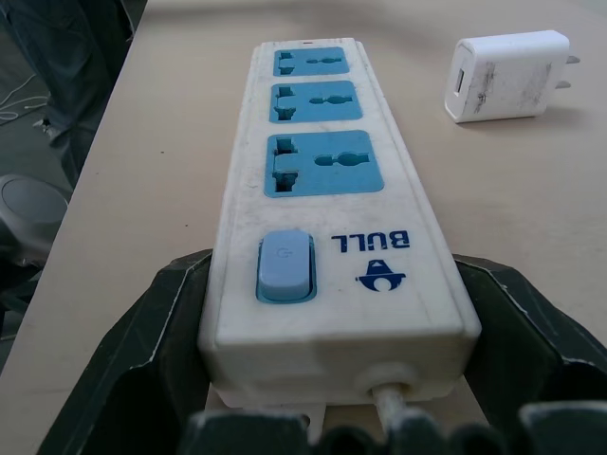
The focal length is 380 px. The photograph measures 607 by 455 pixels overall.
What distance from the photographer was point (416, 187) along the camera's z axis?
0.095m

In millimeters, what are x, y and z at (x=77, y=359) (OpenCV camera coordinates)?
(-54, 32, 90)

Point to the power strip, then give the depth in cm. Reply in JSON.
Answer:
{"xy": [331, 189], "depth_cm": 9.5}

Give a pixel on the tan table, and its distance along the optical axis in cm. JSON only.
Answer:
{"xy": [532, 209], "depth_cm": 12.3}

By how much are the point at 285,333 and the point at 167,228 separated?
0.223ft

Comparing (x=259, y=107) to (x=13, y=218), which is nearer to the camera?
(x=259, y=107)

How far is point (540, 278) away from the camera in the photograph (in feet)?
0.336

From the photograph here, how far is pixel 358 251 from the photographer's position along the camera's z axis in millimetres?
79

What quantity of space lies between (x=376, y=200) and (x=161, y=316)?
55 millimetres

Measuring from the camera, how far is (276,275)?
7.2 centimetres

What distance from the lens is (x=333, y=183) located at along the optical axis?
9.7 cm

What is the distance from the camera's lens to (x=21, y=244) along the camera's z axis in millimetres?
305

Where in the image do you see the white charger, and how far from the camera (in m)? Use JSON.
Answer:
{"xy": [510, 63], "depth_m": 0.136}

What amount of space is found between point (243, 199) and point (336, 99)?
0.209 feet

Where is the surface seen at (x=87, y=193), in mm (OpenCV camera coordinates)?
(-76, -12, 134)

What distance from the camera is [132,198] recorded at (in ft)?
0.430

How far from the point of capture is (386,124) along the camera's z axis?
0.120 meters

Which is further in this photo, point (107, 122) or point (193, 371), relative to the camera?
point (107, 122)

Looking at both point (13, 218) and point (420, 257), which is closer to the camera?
point (420, 257)

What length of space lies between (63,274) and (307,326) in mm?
82
